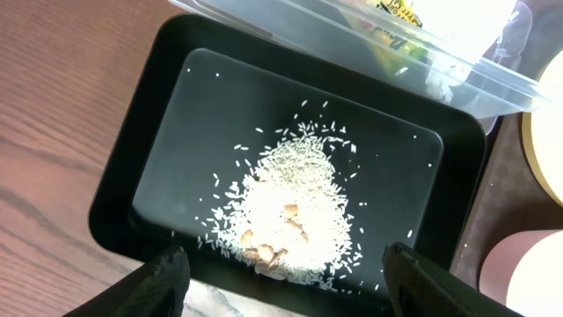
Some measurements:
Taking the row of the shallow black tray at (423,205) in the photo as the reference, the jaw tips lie below it.
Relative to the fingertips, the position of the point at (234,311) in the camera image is lower.
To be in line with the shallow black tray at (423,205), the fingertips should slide 12.7 cm right.
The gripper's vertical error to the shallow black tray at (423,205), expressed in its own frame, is 7.9 cm down.
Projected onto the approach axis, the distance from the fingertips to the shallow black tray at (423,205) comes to 14.2 cm.
